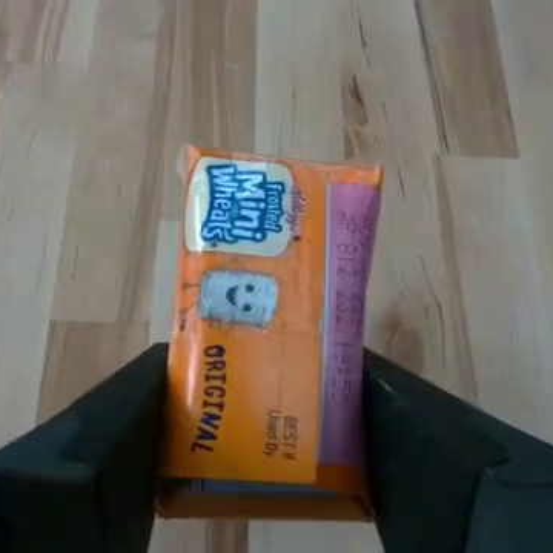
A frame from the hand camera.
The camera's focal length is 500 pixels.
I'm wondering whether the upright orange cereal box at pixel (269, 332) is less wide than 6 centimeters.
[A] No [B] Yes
B
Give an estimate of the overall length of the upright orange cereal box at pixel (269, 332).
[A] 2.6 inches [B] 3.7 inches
A
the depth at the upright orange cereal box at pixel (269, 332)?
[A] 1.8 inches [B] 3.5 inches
B
